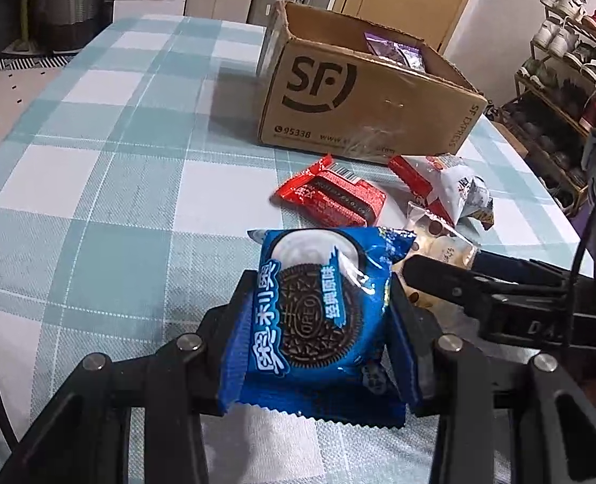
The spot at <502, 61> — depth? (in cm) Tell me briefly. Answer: About 184.3 cm from the camera.
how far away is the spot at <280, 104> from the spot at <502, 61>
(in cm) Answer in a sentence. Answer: My estimate is 249.6 cm.
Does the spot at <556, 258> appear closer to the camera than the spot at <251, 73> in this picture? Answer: yes
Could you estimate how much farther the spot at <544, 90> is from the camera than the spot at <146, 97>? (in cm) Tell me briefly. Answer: Just about 98.1 cm.
